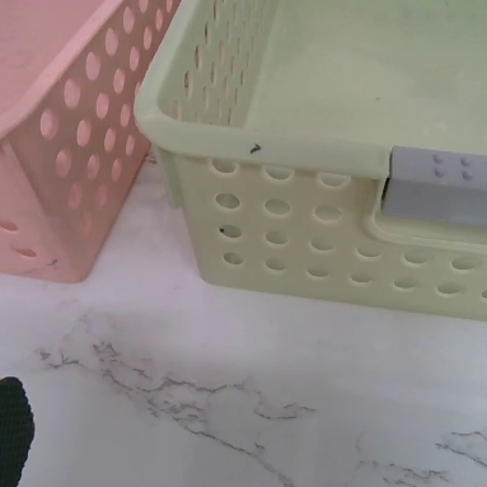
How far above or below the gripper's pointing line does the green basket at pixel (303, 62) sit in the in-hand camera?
Up: 0.032 m

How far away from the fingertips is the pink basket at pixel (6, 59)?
0.276 m

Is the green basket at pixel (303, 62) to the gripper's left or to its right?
Right

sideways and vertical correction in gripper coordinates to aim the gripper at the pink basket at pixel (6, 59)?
Left: 0.154 m, then up: 0.034 m

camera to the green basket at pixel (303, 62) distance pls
0.277 m

